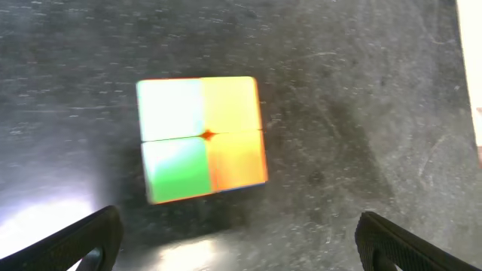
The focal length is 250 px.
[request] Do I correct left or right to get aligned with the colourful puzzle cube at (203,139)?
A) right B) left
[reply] B) left
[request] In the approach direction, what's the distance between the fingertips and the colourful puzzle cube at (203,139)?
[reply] 0.017 meters
